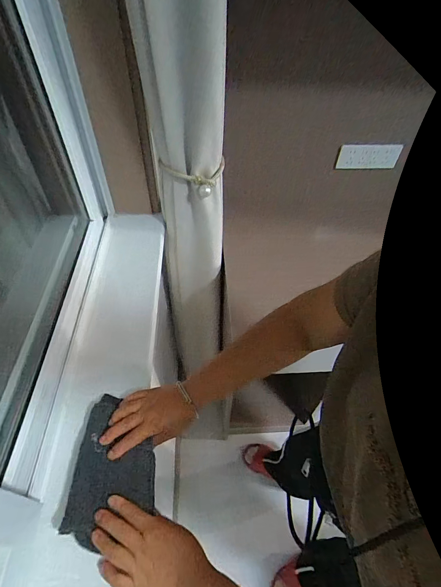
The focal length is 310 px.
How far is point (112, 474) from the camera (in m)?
0.454
